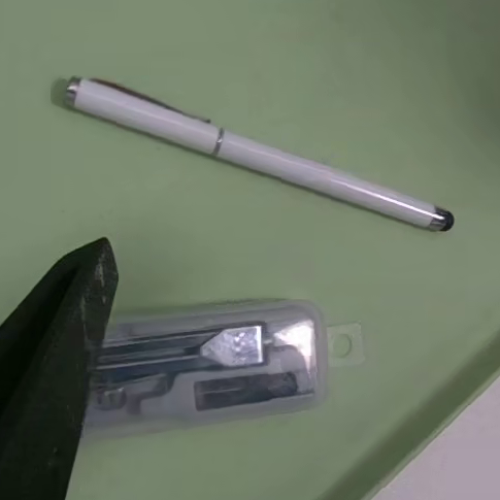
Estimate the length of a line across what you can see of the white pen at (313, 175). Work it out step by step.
Actual size ≈ 13.8 cm
Edge pixels: (65, 86), (452, 226)
Size in the image = sqrt((452 - 65)^2 + (226 - 86)^2) = 412 px
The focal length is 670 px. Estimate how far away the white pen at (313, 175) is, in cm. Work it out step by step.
Depth = focal length * actual size / size in the image = 670 * 13.8 / 412 = 22.4 cm
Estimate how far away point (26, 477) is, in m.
0.082
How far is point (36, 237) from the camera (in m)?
0.196
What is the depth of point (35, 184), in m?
0.196
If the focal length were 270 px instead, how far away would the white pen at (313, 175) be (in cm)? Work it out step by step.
Depth = focal length * actual size / size in the image = 270 * 13.8 / 412 = 9.0 cm
